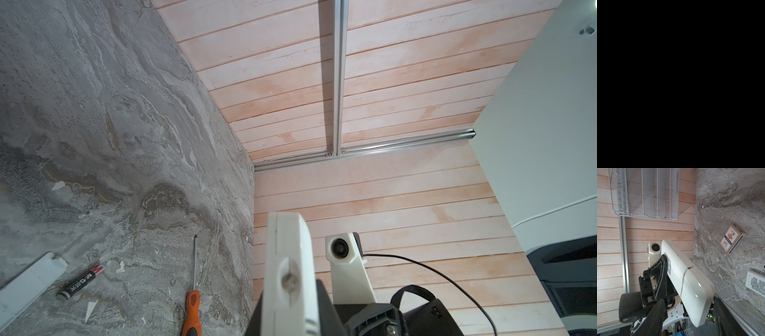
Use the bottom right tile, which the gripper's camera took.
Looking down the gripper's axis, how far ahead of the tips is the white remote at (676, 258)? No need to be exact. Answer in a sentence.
The white remote at (676, 258) lies ahead of the gripper tips, along the gripper axis, by 5 centimeters.
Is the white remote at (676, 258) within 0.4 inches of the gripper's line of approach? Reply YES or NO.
NO.
